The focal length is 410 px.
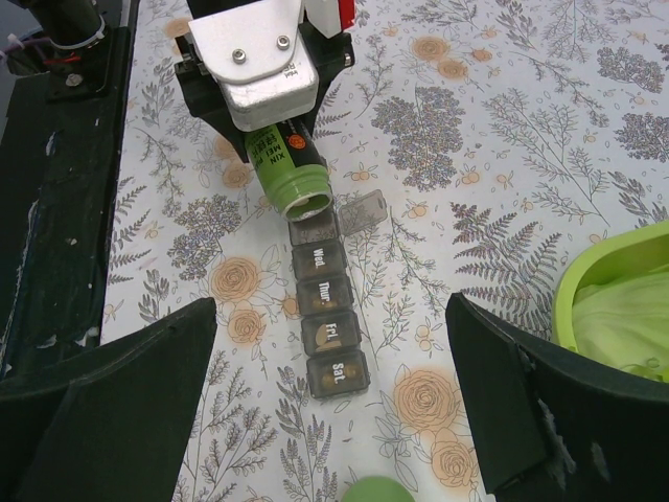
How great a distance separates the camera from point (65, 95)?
1.476 ft

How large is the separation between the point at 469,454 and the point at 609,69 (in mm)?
397

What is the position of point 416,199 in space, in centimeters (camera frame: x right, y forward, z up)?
(7.0, 35.5, 4.9)

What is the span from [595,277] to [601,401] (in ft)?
0.717

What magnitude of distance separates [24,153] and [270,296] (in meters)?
0.317

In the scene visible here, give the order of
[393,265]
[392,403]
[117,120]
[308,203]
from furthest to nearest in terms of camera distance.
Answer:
[117,120]
[393,265]
[308,203]
[392,403]

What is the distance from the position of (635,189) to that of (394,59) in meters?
0.264

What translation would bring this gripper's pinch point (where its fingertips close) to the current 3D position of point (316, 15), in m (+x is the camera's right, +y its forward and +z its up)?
(-0.007, 0.023, 0.120)

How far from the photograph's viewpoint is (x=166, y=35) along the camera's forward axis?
1.621 feet

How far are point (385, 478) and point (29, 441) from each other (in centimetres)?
24.0

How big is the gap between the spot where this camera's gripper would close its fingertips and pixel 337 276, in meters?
0.152

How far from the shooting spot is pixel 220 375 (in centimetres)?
29.7

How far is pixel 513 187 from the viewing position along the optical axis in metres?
0.353

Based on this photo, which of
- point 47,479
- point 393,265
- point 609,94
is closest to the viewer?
point 47,479

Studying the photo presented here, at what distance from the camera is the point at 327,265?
0.306 metres

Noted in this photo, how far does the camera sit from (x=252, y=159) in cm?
30.5

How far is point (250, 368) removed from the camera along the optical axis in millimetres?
298

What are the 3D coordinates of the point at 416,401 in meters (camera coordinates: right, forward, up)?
(0.056, 0.279, -0.099)

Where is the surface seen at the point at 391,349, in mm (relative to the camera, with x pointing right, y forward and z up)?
(41, 296, -68)

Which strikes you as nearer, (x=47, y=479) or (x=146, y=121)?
(x=47, y=479)

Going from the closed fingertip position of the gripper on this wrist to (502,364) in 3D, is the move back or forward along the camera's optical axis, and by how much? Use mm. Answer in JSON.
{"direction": "back", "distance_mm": 49}

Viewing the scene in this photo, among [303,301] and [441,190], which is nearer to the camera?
[303,301]

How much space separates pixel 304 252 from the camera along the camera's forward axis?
1.032ft

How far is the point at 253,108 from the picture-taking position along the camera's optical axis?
0.177 meters

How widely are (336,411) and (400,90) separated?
31.5cm

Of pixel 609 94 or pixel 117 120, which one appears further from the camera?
pixel 117 120

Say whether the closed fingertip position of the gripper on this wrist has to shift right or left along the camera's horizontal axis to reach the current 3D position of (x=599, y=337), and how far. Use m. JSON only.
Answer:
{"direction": "right", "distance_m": 0.141}
